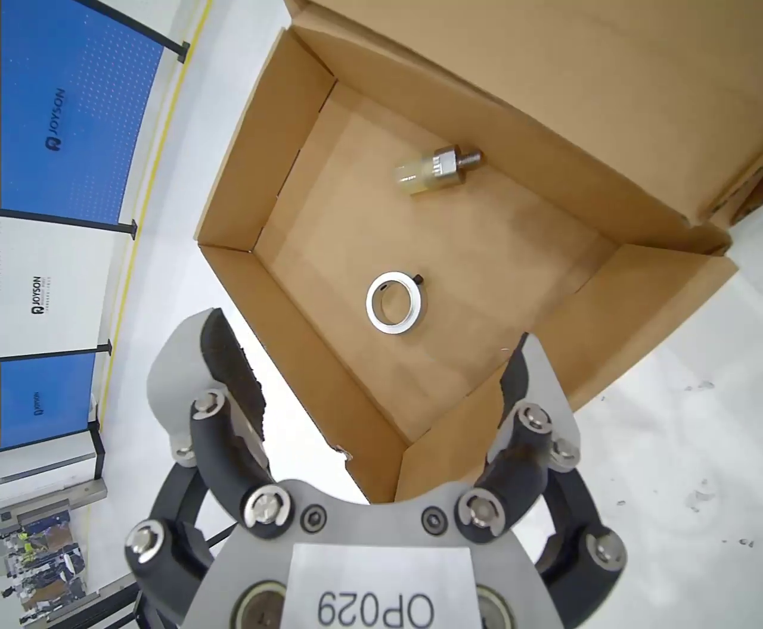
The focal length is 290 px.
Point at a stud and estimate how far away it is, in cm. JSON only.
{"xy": [432, 171], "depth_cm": 19.7}
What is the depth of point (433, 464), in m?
0.179
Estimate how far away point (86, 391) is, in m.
2.690
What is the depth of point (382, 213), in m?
0.238
